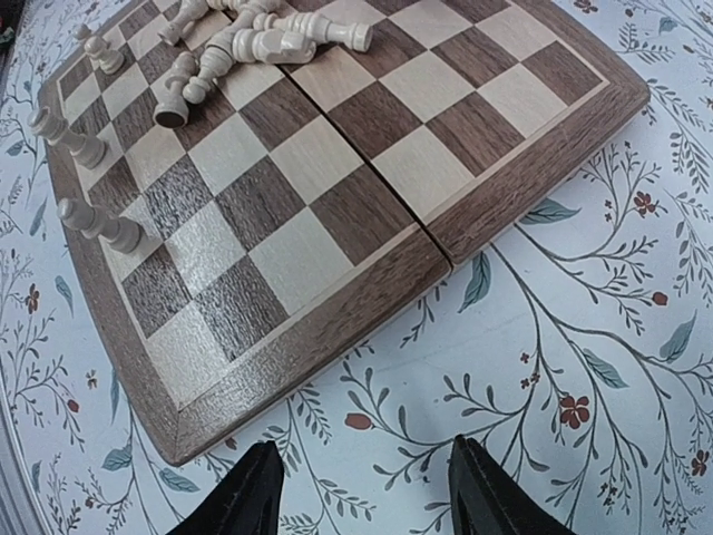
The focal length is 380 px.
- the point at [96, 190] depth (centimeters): 16.4
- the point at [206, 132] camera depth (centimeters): 15.9
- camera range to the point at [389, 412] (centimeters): 14.9
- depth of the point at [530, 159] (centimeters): 13.6
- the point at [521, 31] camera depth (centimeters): 15.0
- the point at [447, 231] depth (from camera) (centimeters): 13.4
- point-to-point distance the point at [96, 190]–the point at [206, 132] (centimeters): 7.1
